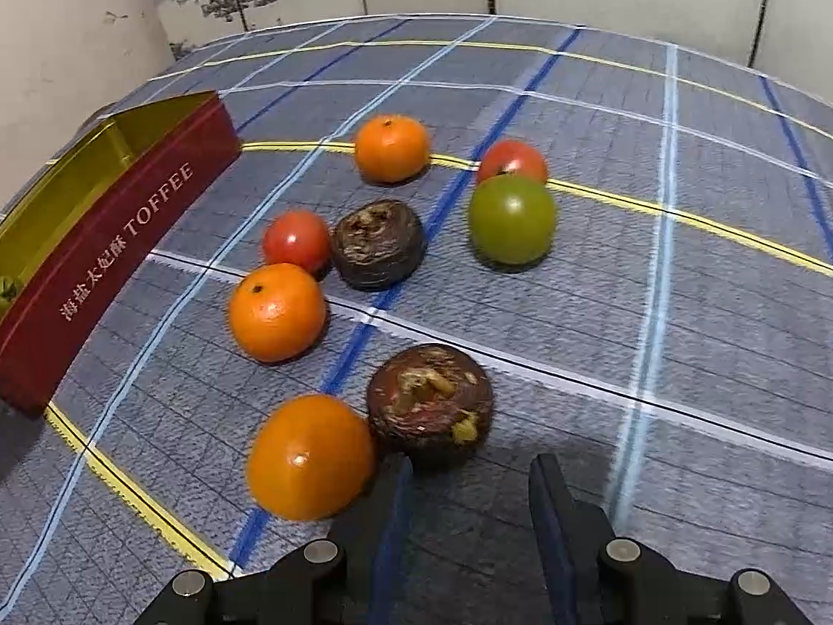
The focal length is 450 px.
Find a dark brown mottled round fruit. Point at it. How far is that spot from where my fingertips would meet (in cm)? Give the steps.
Where the fingertips would meet: pixel (471, 474), depth ~ 12.9 cm
Dark brown mottled round fruit: pixel (429, 400), depth ~ 12.5 cm
Ahead = object depth - fingertip depth = 12.5 - 12.9 = -0.4 cm
Right of the fingertips ~ -1.2 cm
Down from the fingertips ~ -2.3 cm
Total distance = sqrt(ahead**2 + right**2 + down**2) = sqrt((-0.4)**2 + (-1.2)**2 + (-2.3)**2) = 2.6 cm
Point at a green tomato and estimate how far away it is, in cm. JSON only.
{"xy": [509, 210], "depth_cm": 15.7}
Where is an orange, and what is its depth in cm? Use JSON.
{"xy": [312, 456], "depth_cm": 10.9}
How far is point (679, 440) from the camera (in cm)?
13.4
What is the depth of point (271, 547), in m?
0.12
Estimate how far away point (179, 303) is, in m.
0.18
